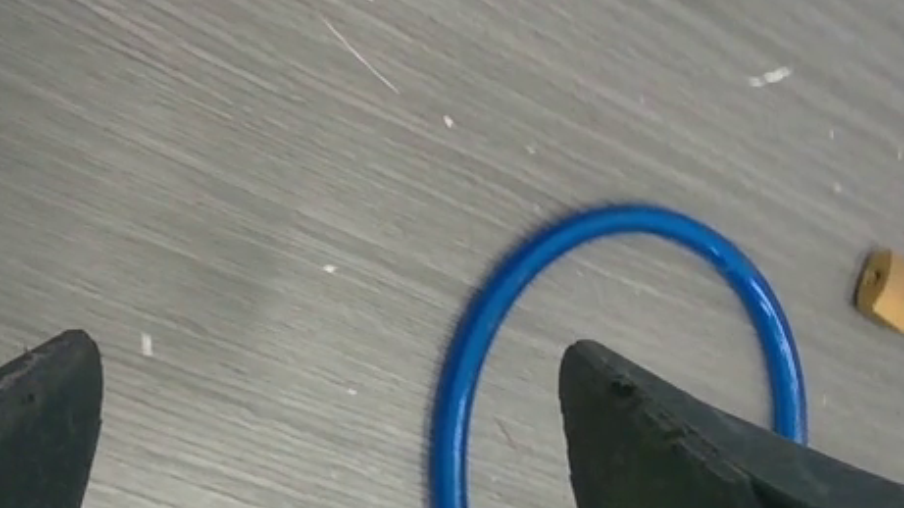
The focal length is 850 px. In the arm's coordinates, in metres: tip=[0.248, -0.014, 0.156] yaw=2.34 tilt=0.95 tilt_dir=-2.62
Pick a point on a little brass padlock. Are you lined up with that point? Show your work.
Little brass padlock: at (893, 289)
Where the gripper would land if lowered straight down: (191, 311)
Offset right in the picture ≈ 0.306 m
Offset up in the picture ≈ 0.006 m
Picture right, in the arm's axes = (cos(yaw), sin(yaw)) = (cos(2.34), sin(2.34)) = (-0.696, 0.718)
Picture up, in the arm's axes = (-sin(yaw), cos(yaw)) = (-0.718, -0.696)
Move = offset right × picture right + offset up × picture up = 0.306 × (-0.696, 0.718) + 0.006 × (-0.718, -0.696) = (-0.217, 0.216) m
Goal = tip + move = (0.248, -0.014) + (-0.217, 0.216) = (0.031, 0.202) m
Length of the move = √((-0.217)² + 0.216²) = 0.306 m
Lined up (within 0.02 m)? 0.306 ≥ 0.02, so no
